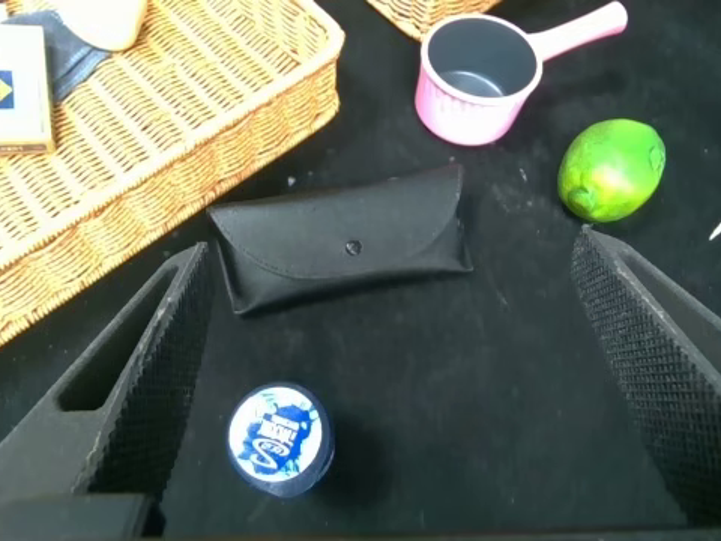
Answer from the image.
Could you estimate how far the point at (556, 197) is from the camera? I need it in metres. 0.369 m
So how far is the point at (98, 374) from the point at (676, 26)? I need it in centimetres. 56.2 cm
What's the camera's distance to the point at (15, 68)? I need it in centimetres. 34.2 cm
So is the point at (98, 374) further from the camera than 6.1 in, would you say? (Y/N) N
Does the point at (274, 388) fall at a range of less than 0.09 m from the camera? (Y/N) N
